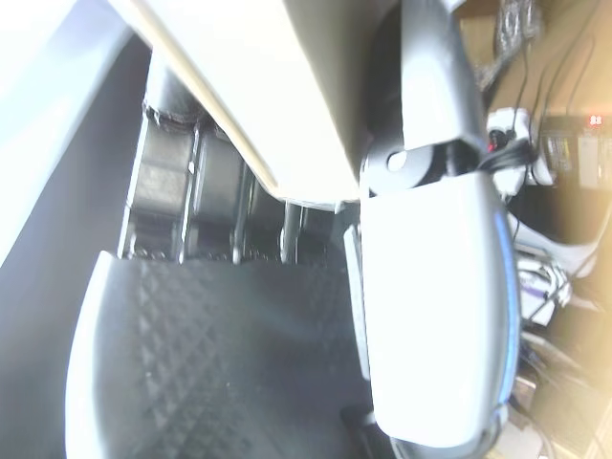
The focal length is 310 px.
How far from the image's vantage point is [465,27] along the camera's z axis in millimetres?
740

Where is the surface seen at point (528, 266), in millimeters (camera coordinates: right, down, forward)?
(692, 61, 926)

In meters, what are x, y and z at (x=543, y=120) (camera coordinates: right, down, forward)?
(0.490, -0.263, 0.601)

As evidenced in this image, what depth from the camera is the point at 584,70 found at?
0.551 metres

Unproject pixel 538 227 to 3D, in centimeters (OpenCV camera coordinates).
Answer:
(61.5, -5.3, 78.2)

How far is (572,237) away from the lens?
734 millimetres

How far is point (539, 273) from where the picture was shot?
908 mm

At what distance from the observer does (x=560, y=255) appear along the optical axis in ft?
2.649

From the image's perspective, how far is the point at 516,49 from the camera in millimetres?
704

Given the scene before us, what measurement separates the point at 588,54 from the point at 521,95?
5.15 inches

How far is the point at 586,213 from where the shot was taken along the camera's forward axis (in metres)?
0.685

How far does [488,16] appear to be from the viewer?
0.700m

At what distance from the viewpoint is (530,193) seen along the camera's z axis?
76.3 cm

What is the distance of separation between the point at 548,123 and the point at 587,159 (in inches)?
4.10

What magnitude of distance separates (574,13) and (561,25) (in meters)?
0.028
